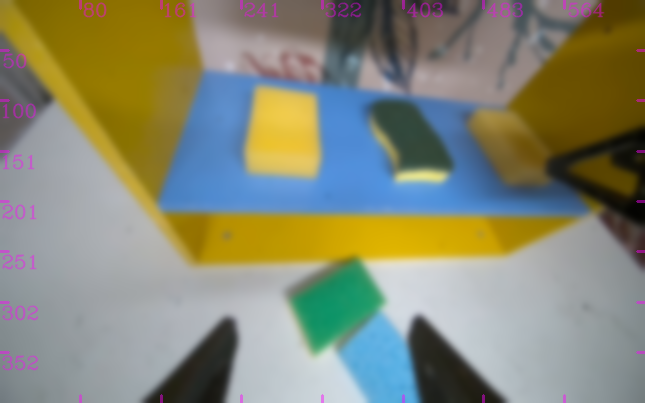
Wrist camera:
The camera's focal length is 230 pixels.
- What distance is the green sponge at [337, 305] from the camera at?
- 29.0 cm
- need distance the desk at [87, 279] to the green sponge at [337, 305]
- 30.7 cm
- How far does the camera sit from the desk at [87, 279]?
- 27.6 cm
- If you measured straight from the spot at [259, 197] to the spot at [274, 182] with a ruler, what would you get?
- 2.2 cm
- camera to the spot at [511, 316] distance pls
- 34.4 cm
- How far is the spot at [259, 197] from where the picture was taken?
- 21.3 cm
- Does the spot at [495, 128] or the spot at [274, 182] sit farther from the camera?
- the spot at [495, 128]
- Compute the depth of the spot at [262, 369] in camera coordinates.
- 25.8 cm
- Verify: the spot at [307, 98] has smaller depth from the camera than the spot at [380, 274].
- yes
